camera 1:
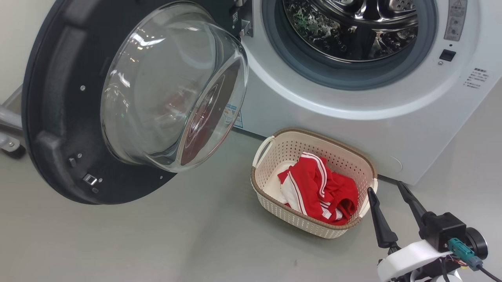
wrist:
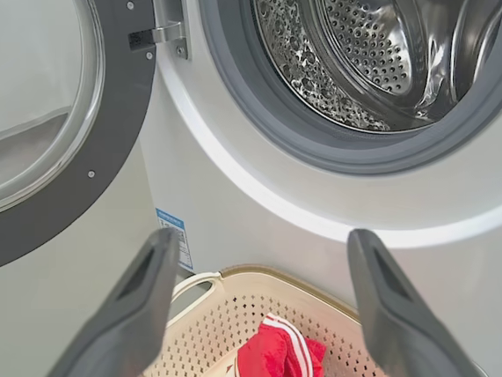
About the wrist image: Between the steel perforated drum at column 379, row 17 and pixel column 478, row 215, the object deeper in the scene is the steel perforated drum at column 379, row 17.
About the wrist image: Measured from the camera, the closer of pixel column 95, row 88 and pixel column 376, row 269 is pixel column 376, row 269.
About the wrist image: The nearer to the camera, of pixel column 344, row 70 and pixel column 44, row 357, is pixel column 44, row 357.
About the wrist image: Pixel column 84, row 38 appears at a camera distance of 398 mm.
